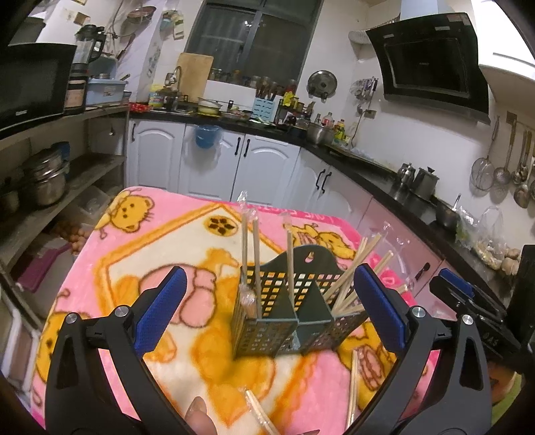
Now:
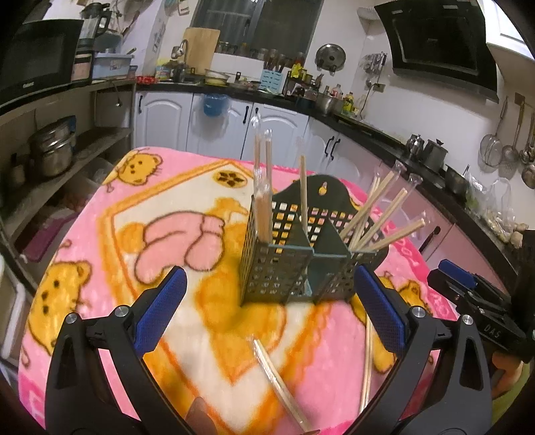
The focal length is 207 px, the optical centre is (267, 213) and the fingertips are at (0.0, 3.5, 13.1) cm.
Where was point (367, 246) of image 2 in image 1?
[351, 305]
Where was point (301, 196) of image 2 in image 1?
[288, 265]
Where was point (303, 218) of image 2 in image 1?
[290, 285]
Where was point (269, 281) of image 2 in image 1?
[260, 338]
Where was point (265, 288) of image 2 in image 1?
[255, 347]
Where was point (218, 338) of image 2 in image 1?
[214, 388]
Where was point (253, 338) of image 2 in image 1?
[246, 389]
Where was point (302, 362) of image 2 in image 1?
[289, 408]
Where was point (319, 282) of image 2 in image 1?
[306, 338]
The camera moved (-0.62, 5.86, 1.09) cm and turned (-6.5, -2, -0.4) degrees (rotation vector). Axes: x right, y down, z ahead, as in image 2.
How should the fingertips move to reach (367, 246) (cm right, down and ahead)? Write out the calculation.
Same point in image 1: (351, 305)
Lens distortion: too large to triangulate
Depth by eye ≈ 25.9 cm
Right of the camera ≈ 13.8 cm
Down from the camera ≈ 4.6 cm
From the fingertips = (right, down, depth) - fingertips = (13.8, 4.6, 25.9) - (0.0, 3.5, 13.1) = (13.8, 1.1, 12.8) cm
Between the fingers? no
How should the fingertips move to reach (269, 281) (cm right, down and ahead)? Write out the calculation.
Same point in image 1: (260, 338)
Lens distortion: too large to triangulate
Depth by eye ≈ 23.2 cm
Right of the camera ≈ 0.3 cm
Down from the camera ≈ 8.0 cm
From the fingertips = (right, down, depth) - fingertips = (0.3, 8.0, 23.2) - (0.0, 3.5, 13.1) = (0.3, 4.5, 10.1) cm
Between the fingers? no
